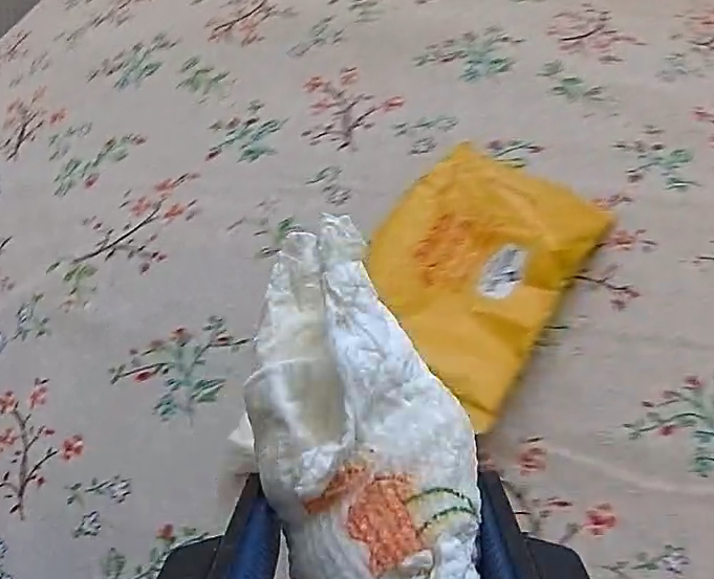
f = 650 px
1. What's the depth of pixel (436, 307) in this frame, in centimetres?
22.8 cm.
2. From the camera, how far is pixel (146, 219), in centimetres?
29.6 cm.
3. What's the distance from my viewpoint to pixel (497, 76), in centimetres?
31.6 cm.
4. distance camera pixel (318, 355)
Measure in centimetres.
10.7 cm.
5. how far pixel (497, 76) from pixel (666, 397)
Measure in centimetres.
18.4 cm.
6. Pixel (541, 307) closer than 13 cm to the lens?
No.
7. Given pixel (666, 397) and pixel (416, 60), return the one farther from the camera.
Pixel (416, 60).
